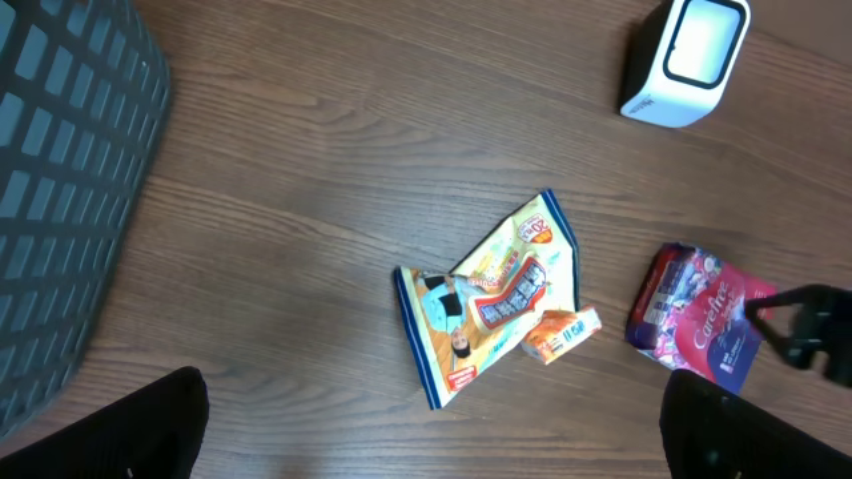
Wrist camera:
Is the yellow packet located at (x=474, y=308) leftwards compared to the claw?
no
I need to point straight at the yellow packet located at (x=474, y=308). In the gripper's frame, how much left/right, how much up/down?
right 45 millimetres and down 172 millimetres
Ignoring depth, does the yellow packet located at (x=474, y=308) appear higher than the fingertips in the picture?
yes
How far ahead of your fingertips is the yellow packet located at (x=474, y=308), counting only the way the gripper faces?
278 millimetres
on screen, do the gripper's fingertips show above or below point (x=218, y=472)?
above
